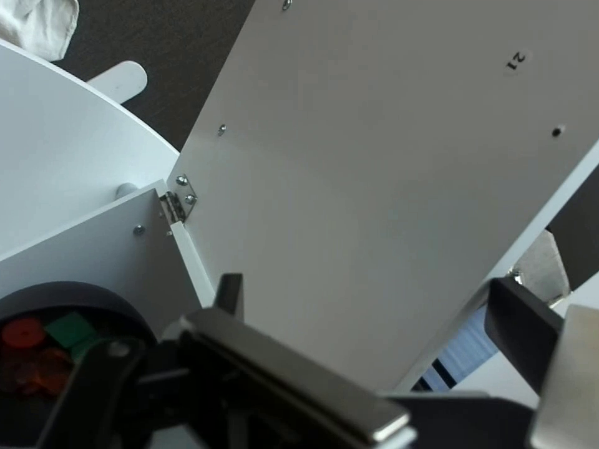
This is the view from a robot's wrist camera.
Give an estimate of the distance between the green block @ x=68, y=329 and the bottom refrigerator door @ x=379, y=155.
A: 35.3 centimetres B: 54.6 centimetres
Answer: A
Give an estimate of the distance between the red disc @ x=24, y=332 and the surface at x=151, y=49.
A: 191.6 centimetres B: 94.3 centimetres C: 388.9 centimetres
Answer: B
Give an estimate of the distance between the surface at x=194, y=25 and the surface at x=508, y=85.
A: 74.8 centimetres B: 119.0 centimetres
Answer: B
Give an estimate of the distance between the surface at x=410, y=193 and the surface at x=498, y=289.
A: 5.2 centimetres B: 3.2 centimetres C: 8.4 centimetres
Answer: A
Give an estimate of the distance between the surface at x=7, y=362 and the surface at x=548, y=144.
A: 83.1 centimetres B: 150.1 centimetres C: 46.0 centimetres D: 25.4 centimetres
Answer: C
